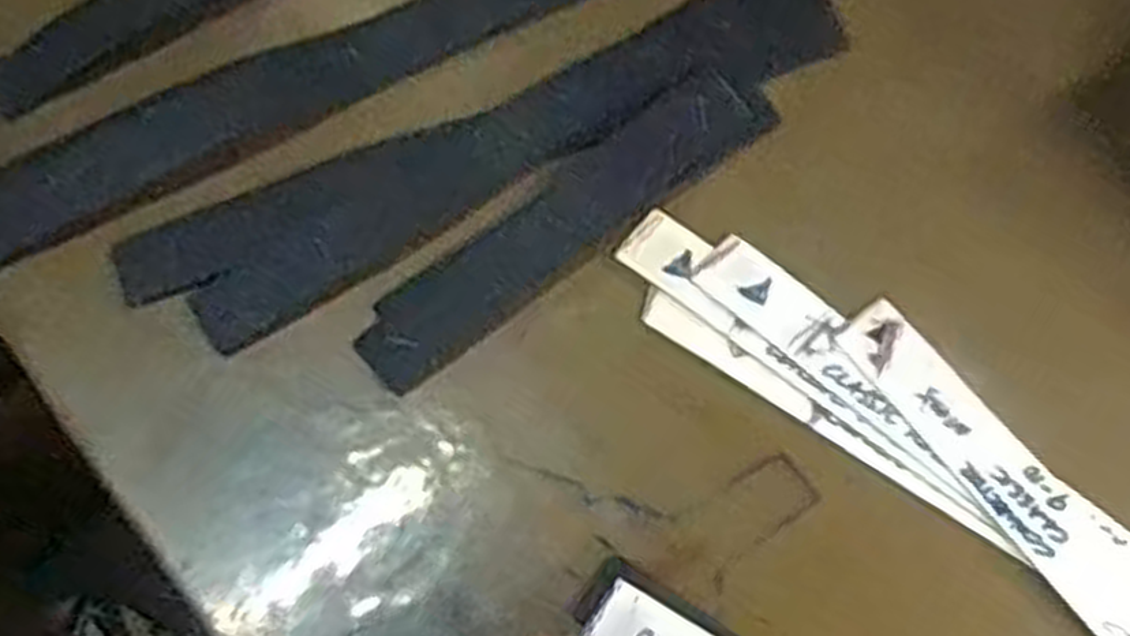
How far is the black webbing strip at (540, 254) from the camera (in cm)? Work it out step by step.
Endpoints: (367, 365), (759, 86)
Physical size ≈ 17.9 cm
Apparent size = √((759 - 367)² + (365 - 86)²) = 481 px
Focal length ≈ 1070 px
Distance = focal length · physical size / apparent size = 1070 · 17.9 / 481 = 39.8 cm
